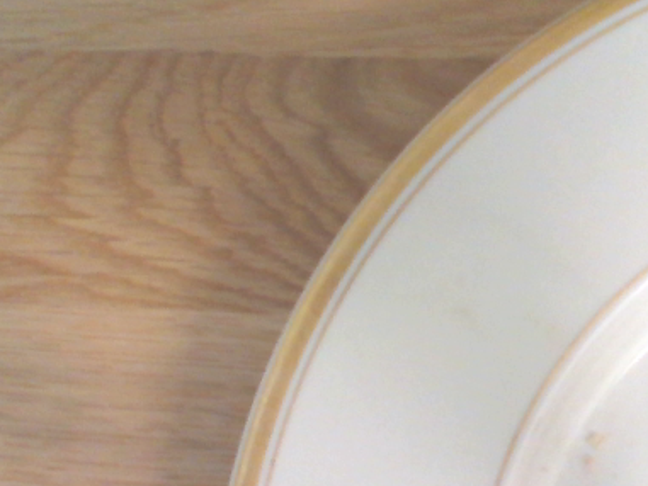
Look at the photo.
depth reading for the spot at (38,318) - 8.0 inches
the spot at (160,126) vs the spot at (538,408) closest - the spot at (538,408)
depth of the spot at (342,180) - 7.9 inches
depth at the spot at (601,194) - 6.8 inches
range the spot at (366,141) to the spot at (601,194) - 1.9 inches
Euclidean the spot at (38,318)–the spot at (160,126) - 1.8 inches
